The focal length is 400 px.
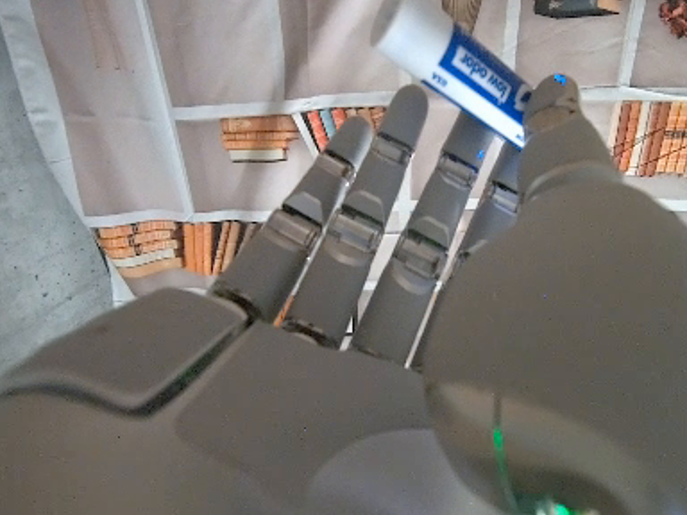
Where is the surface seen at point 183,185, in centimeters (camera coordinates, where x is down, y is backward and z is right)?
(-11.0, -70.2, -25.6)

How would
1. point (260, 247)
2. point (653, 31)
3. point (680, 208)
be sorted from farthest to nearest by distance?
1. point (680, 208)
2. point (653, 31)
3. point (260, 247)

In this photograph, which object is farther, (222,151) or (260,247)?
(222,151)

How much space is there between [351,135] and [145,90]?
61.3cm

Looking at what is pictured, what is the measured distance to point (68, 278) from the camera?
33.22 inches

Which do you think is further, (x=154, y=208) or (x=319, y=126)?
(x=154, y=208)

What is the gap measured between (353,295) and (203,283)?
2.332 ft

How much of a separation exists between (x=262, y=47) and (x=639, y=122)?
22.35 inches

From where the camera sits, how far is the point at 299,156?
2.126 feet

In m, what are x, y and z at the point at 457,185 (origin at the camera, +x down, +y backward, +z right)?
(-0.022, -0.128, 0.038)

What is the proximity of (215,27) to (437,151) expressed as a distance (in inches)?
14.00

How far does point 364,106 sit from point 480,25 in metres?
0.194

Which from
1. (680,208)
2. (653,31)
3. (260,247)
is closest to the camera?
(260,247)

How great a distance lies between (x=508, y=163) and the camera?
0.131 meters

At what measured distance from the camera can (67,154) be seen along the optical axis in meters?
0.655

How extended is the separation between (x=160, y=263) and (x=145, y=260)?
2.3cm

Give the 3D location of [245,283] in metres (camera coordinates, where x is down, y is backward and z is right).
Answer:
(0.006, -0.103, -0.023)

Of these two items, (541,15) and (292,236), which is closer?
(292,236)

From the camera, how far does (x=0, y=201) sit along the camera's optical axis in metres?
0.720

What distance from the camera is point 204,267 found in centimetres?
76.3

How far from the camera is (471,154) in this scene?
0.130 metres

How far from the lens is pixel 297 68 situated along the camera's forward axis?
0.594 metres

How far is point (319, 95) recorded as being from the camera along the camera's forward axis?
23.77 inches
